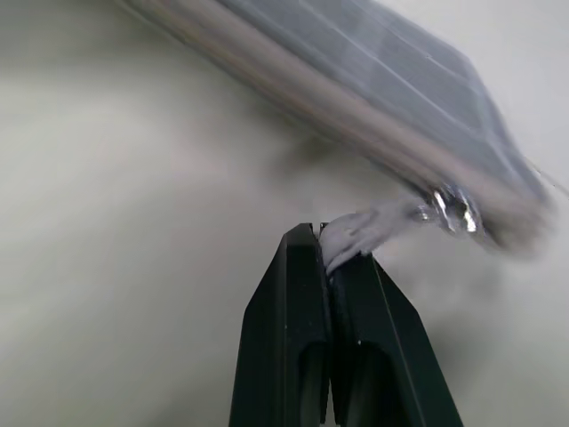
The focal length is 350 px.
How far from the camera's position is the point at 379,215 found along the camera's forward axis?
0.08 m

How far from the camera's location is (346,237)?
0.248ft

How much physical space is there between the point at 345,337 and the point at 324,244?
0.02 m

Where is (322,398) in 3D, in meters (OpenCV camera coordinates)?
(0.007, 0.032, 0.061)

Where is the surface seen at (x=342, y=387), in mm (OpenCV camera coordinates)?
(11, 31, 62)

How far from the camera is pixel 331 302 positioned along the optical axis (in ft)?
0.21

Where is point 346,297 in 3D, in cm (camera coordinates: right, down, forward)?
(1.2, 1.5, 6.3)

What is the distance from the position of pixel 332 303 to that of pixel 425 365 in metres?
0.02

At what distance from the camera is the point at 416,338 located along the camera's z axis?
0.06 meters

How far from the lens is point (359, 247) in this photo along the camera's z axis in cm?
7.3

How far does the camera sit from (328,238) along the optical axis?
0.246ft

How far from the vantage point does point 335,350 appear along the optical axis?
6.2 cm

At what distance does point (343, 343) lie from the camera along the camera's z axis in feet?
0.20

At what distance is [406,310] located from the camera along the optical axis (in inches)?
2.52
